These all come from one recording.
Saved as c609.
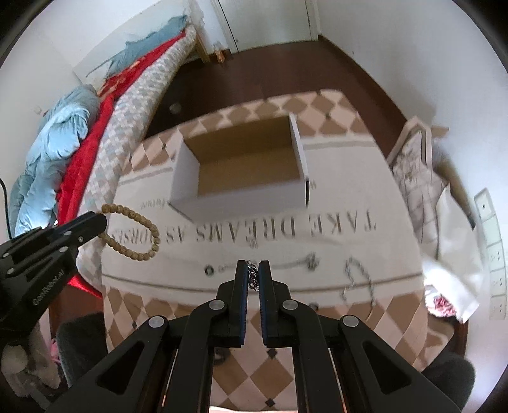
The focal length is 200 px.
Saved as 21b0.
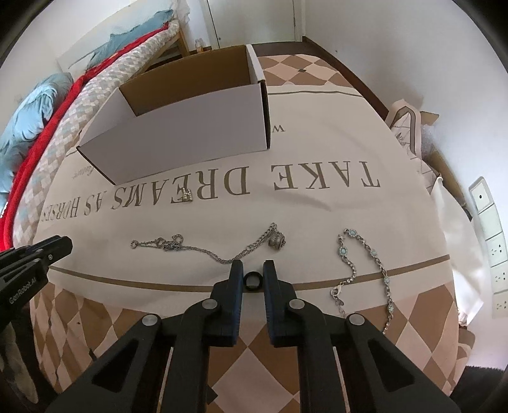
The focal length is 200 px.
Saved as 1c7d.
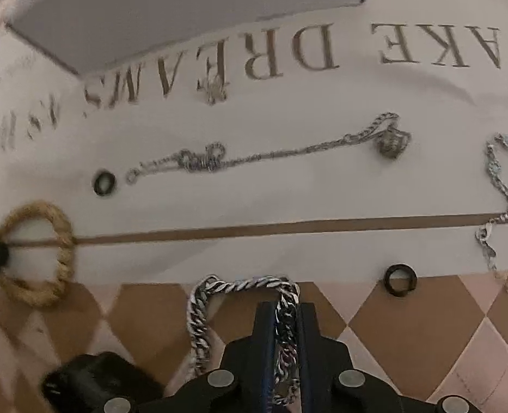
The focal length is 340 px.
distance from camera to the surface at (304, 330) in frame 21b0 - 2.5 inches
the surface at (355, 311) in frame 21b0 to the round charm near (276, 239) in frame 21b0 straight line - 3.0 inches
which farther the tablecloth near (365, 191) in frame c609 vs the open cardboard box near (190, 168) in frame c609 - The open cardboard box
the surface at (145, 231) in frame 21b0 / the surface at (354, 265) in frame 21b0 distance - 6.7 inches
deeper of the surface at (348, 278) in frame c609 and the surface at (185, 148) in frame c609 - The surface at (185, 148) in frame c609
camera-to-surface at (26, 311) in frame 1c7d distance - 6.9 inches
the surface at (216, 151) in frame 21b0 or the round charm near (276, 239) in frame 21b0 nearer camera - The round charm near (276, 239) in frame 21b0
